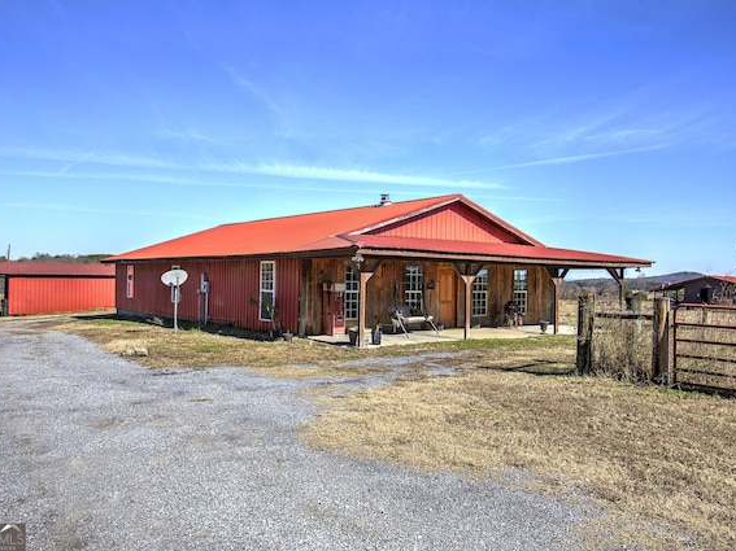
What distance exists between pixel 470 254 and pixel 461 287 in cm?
346

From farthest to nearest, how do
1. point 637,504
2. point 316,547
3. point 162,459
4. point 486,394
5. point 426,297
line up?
point 426,297 > point 486,394 > point 162,459 > point 637,504 > point 316,547

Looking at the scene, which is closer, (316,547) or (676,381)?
(316,547)

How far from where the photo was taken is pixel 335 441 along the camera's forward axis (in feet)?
18.5

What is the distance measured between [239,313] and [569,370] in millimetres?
10489

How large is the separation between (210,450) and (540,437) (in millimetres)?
3283

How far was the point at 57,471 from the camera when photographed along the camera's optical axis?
4.69 m

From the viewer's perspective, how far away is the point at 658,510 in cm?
410

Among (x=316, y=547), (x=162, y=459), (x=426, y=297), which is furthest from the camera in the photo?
(x=426, y=297)

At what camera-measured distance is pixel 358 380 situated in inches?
361

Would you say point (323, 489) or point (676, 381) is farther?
point (676, 381)

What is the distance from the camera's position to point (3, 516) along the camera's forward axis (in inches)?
150

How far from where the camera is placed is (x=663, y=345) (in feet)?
28.9

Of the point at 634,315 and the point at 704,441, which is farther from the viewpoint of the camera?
the point at 634,315

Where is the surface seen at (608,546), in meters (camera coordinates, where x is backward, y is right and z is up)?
(-3.57, 1.49, -1.68)

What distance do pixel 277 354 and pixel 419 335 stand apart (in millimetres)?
5339

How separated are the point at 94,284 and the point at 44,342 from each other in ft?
52.7

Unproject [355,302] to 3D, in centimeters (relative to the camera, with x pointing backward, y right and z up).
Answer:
(-1604, -37, -77)

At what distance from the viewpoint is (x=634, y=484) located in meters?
4.61

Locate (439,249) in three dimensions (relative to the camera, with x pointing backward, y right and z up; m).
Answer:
(-14.42, 1.79, 0.65)

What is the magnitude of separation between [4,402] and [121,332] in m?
10.0

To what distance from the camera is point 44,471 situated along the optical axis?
469 centimetres

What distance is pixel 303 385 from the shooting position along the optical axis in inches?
341
